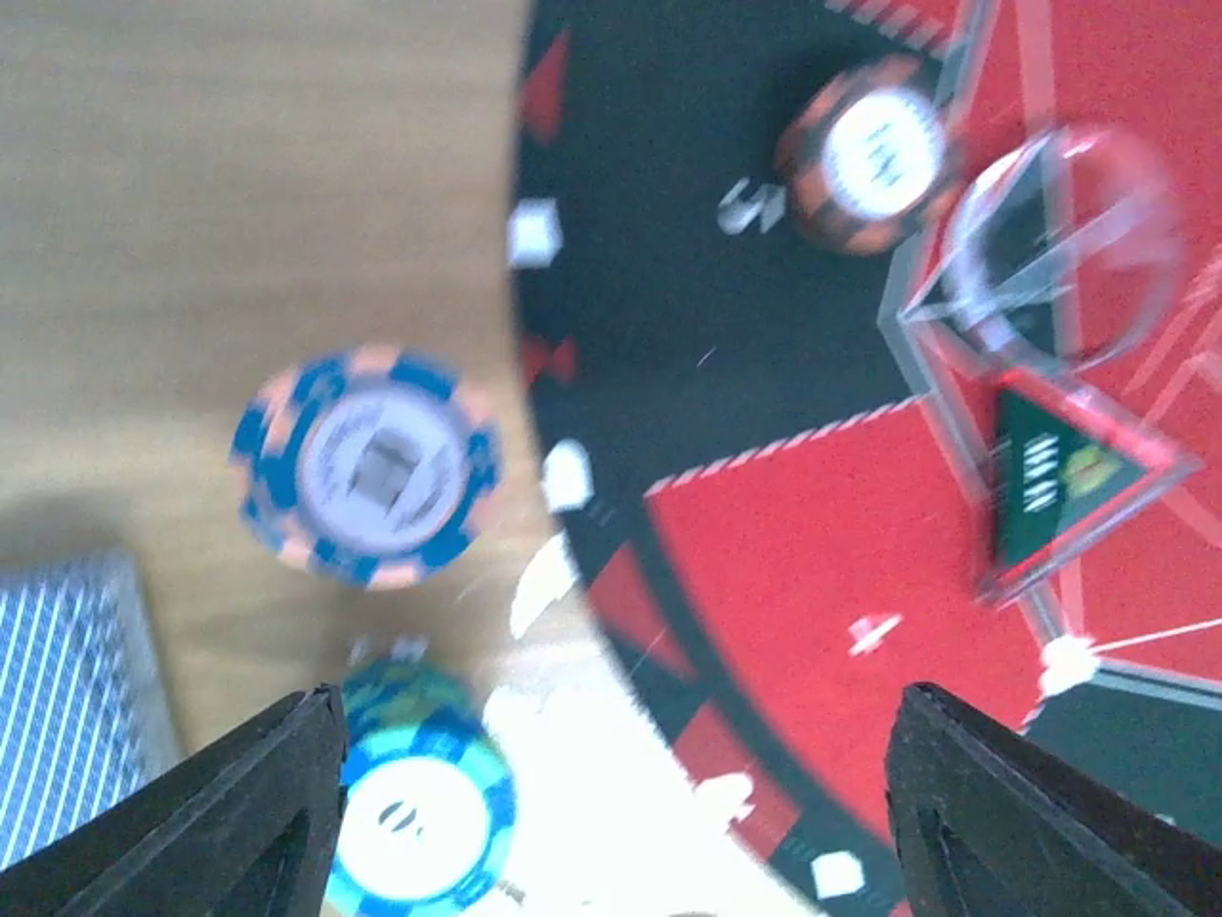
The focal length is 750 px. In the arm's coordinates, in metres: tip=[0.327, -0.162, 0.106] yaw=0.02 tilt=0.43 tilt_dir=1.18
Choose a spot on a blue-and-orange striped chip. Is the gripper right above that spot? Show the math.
Blue-and-orange striped chip: pixel (367, 463)
Spot straight below the gripper: (545, 586)
Offset right in the image ≈ -0.034 m
Offset up in the image ≈ 0.034 m
Image right, in the arm's axes = (cos(yaw), sin(yaw)) = (cos(0.02), sin(0.02)) = (1.000, 0.020)
Image up, in the arm's axes = (-sin(yaw), cos(yaw)) = (-0.020, 1.000)
Move = offset right · image right + offset up · image up = -0.034 · (1.000, 0.020) + 0.034 · (-0.020, 1.000) = (-0.035, 0.033) m
Goal = tip + move = (0.327, -0.162) + (-0.035, 0.033) = (0.292, -0.129) m
Length of the move = √((-0.035)² + 0.033²) = 0.048 m
Lined up (within 0.02 m)? 0.048 ≥ 0.02, so no
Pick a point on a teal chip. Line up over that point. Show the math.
Teal chip: pixel (413, 812)
Spot straight below the gripper: (545, 586)
Offset right in the image ≈ -0.030 m
Offset up in the image ≈ -0.032 m
Image right, in the arm's axes = (cos(yaw), sin(yaw)) = (cos(0.02), sin(0.02)) = (1.000, 0.020)
Image up, in the arm's axes = (-sin(yaw), cos(yaw)) = (-0.020, 1.000)
Move = offset right · image right + offset up · image up = -0.030 · (1.000, 0.020) + (-0.032) · (-0.020, 1.000) = (-0.029, -0.033) m
Goal = tip + move = (0.327, -0.162) + (-0.029, -0.033) = (0.298, -0.195) m
Length of the move = √((-0.029)² + (-0.033)²) = 0.044 m
Lined up to begin with (within 0.02 m)? 0.044 ≥ 0.02, so no
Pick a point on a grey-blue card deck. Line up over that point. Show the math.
Grey-blue card deck: pixel (65, 698)
Spot straight below the gripper: (545, 586)
Offset right in the image ≈ -0.096 m
Offset up in the image ≈ -0.011 m
Image right, in the arm's axes = (cos(yaw), sin(yaw)) = (cos(0.02), sin(0.02)) = (1.000, 0.020)
Image up, in the arm's axes = (-sin(yaw), cos(yaw)) = (-0.020, 1.000)
Move = offset right · image right + offset up · image up = -0.096 · (1.000, 0.020) + (-0.011) · (-0.020, 1.000) = (-0.096, -0.013) m
Goal = tip + move = (0.327, -0.162) + (-0.096, -0.013) = (0.231, -0.175) m
Length of the move = √((-0.096)² + (-0.013)²) = 0.097 m
Lined up to begin with (within 0.02 m)? 0.097 ≥ 0.02, so no
